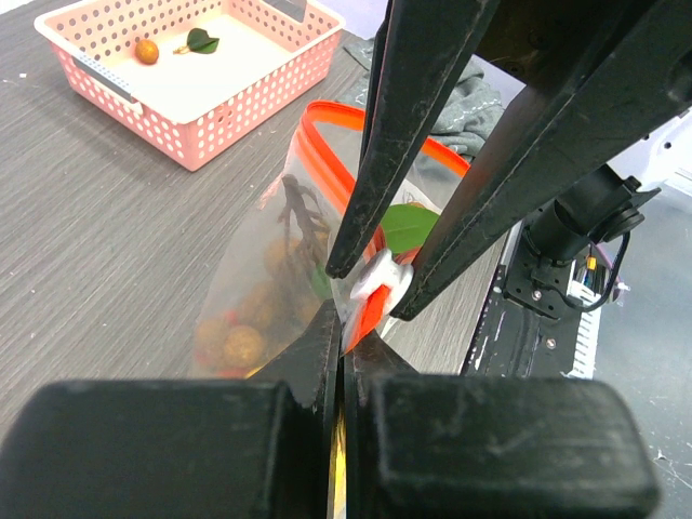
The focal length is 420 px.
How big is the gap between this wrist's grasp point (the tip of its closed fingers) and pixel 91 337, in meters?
0.302

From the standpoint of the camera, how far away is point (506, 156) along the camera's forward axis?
8.1 cm

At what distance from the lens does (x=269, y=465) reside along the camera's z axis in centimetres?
3.4

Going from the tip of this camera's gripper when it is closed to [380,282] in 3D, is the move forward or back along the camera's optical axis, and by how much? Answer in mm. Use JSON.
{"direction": "back", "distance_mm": 50}

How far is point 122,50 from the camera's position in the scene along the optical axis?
0.525 metres

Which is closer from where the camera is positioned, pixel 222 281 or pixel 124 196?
pixel 222 281

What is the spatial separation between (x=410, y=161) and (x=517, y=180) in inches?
0.84

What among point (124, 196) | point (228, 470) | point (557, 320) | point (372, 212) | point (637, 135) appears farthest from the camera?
point (557, 320)

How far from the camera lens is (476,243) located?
0.093 m

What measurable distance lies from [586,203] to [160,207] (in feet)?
1.419

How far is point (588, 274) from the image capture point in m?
0.522

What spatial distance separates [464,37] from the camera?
0.071m

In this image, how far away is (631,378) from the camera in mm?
452

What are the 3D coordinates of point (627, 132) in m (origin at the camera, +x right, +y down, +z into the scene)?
(0.048, -0.022, 0.072)

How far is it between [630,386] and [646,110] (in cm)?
48.2

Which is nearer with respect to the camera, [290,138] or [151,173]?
[151,173]

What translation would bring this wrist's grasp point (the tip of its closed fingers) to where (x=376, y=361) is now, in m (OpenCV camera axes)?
(0.009, 0.005, -0.058)

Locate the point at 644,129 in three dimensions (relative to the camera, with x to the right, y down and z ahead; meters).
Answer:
(0.050, -0.022, 0.070)

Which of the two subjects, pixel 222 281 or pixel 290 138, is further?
pixel 290 138

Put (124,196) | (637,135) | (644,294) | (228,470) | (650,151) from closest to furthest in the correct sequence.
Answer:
1. (228,470)
2. (637,135)
3. (650,151)
4. (124,196)
5. (644,294)

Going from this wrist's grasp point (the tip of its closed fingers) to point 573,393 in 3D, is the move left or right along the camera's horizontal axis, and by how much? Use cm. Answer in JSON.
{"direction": "right", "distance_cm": 2.1}

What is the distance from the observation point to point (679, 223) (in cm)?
62.1

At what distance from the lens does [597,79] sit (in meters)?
0.068

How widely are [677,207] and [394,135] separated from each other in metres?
0.749

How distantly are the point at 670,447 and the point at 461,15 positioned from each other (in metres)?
0.516

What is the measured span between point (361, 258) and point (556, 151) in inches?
2.13

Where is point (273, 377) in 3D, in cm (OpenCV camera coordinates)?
(-1.4, 2.3, 8.3)
